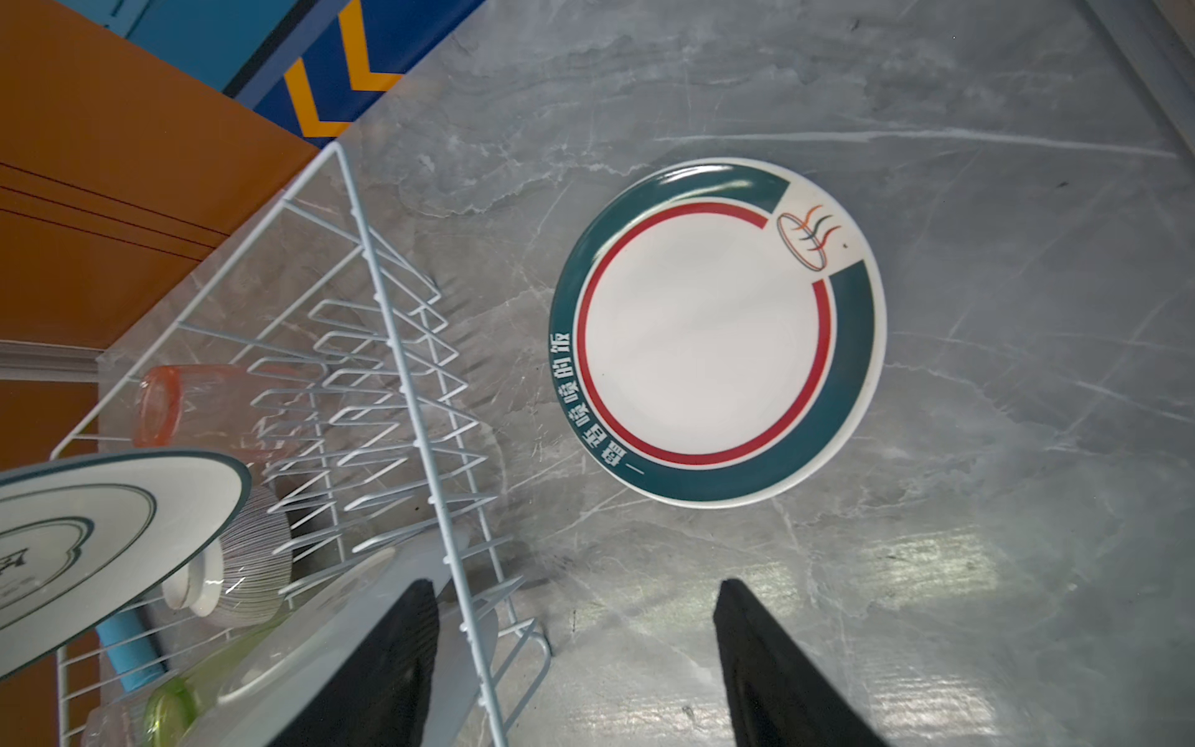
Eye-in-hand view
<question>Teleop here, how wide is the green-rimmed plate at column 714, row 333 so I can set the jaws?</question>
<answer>0.181 m</answer>
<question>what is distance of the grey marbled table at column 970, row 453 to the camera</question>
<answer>0.194 m</answer>
